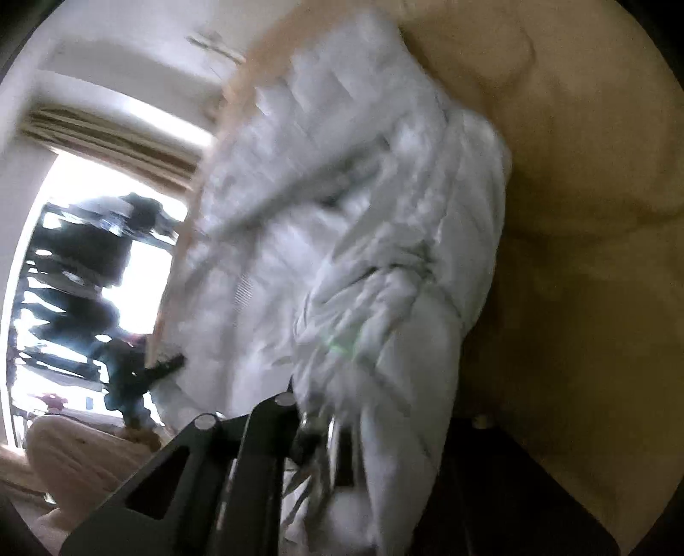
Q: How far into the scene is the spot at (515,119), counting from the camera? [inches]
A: 3.4in.
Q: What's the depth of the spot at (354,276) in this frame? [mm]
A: 89mm.
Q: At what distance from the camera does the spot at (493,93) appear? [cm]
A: 9.5cm.
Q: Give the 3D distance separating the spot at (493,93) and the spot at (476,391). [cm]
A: 15.1cm.
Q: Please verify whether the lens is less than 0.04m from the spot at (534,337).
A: No.
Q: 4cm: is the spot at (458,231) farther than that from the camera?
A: Yes.
